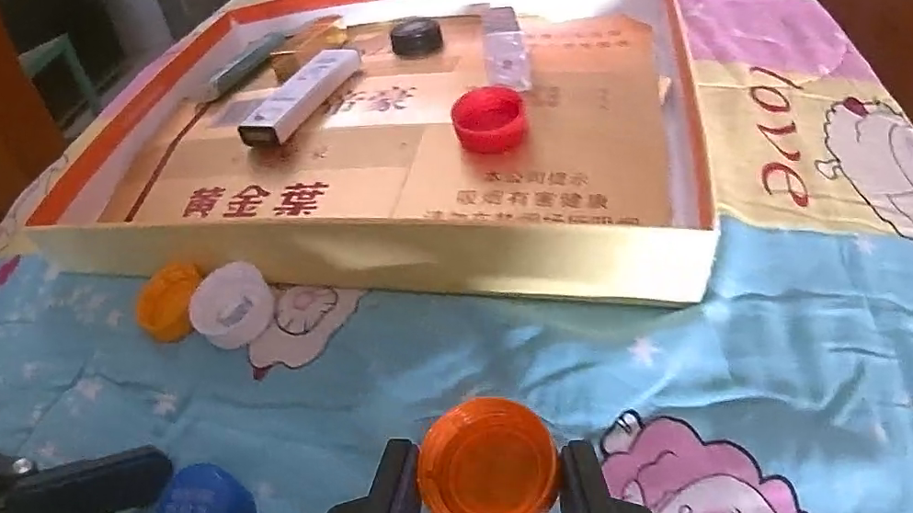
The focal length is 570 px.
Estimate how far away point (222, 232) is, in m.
0.179
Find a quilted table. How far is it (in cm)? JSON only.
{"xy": [826, 343], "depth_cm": 15.7}
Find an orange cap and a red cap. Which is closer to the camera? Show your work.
Orange cap: at (489, 468), depth: about 11.4 cm
Red cap: at (489, 119), depth: about 23.0 cm
Compare the depths: 11.4 < 23.0
Answer: orange cap
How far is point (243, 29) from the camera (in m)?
0.347
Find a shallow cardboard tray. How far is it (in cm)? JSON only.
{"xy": [358, 251], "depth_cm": 17.5}
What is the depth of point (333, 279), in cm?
18.8
